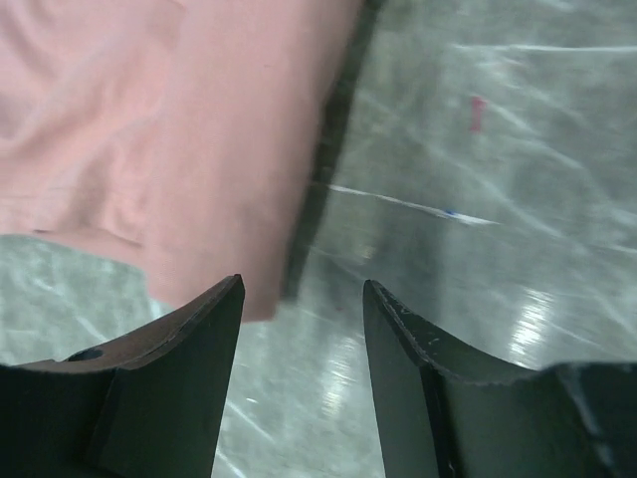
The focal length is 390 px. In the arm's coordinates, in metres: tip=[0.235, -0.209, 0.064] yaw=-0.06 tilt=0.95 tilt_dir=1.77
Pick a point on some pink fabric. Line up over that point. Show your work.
Pink fabric: at (195, 99)
Where the gripper would land: (340, 278)
Error right in the image ≈ -0.057 m
Error up in the image ≈ 0.083 m
Image right, in the arm's axes = (cos(yaw), sin(yaw)) = (cos(-0.06), sin(-0.06)) = (0.998, -0.060)
Image up, in the arm's axes = (-sin(yaw), cos(yaw)) = (0.060, 0.998)
Move = error right × image right + error up × image up = -0.057 × (0.998, -0.060) + 0.083 × (0.060, 0.998) = (-0.052, 0.086) m
New position = tip + move = (0.235, -0.209) + (-0.052, 0.086) = (0.183, -0.123) m
Length of the move = √((-0.052)² + 0.086²) = 0.100 m
Lined up to begin with (within 0.02 m)? 0.100 ≥ 0.02, so no
